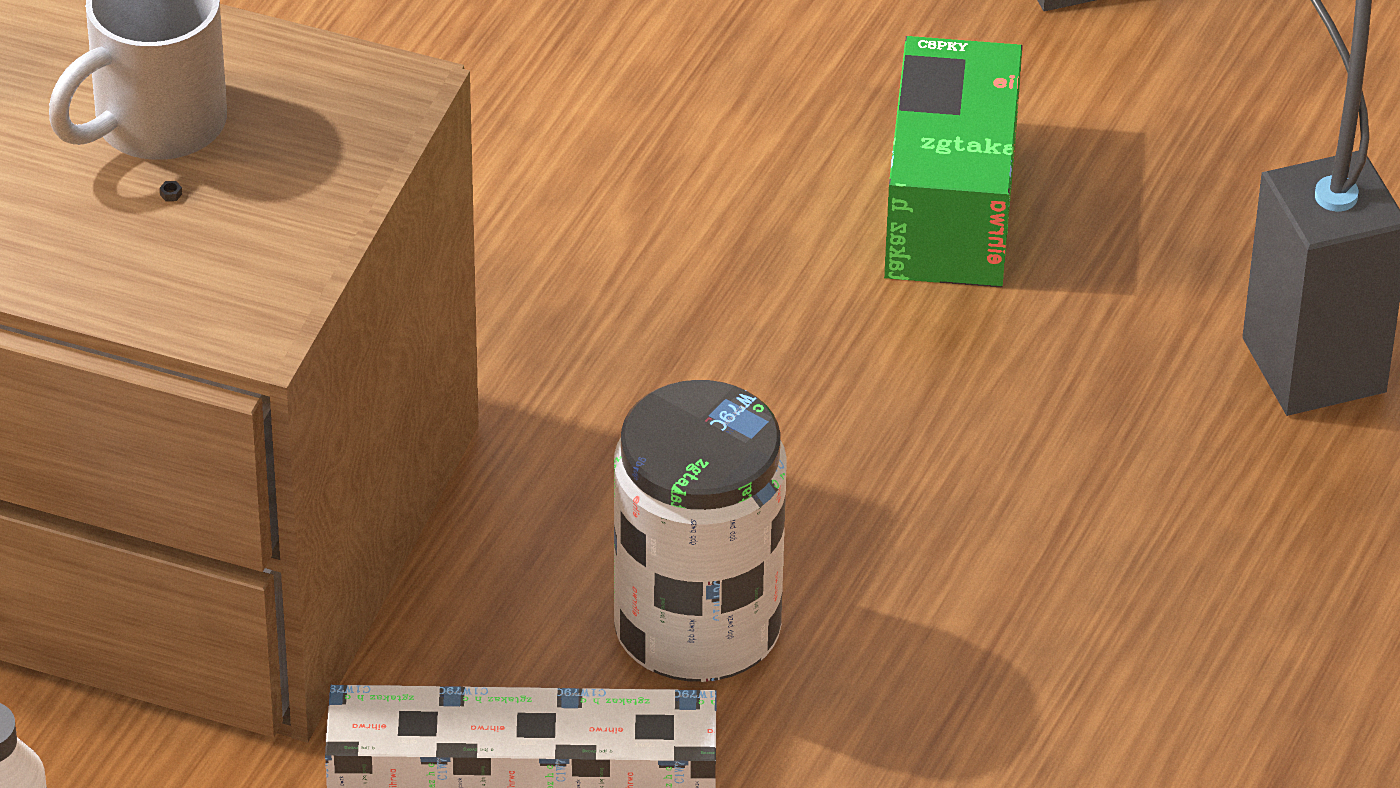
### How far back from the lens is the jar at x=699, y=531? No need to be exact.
Around 274 cm.

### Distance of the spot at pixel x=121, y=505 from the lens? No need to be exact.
The depth is 269 cm.

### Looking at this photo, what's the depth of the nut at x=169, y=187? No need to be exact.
The camera is 270 cm from the nut at x=169, y=187.

